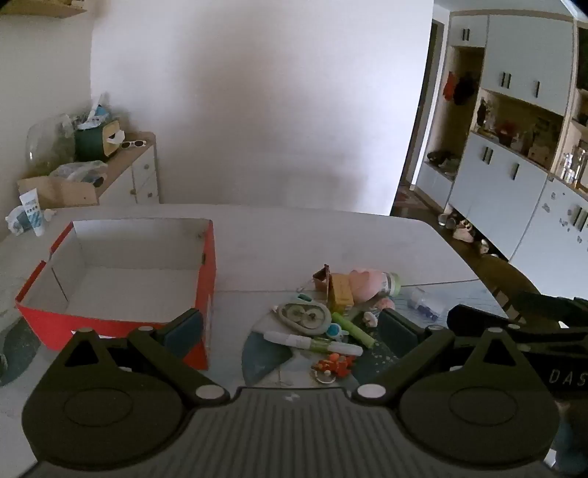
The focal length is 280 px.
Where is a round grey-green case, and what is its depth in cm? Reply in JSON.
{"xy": [305, 316], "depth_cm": 39.9}
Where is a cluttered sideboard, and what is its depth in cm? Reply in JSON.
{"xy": [121, 162], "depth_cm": 85.2}
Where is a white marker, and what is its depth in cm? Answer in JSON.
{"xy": [312, 342], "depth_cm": 36.9}
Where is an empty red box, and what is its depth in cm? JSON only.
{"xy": [121, 279], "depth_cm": 43.0}
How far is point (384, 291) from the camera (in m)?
0.46
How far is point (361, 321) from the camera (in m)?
0.43
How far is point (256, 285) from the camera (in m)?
0.47
